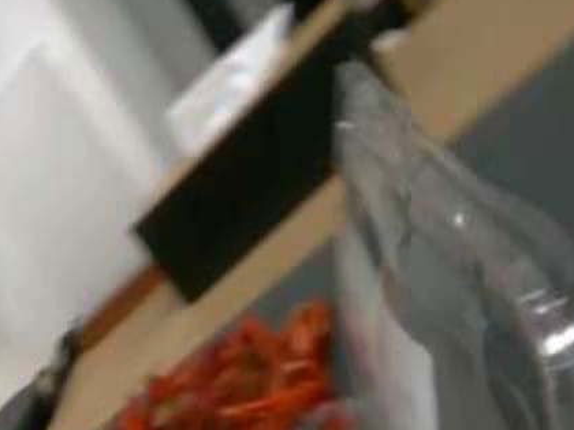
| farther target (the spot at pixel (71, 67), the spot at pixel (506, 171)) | spot at pixel (71, 67) |
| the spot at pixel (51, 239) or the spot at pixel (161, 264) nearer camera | spot at pixel (161, 264) |
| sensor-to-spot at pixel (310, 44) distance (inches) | 21.4 |
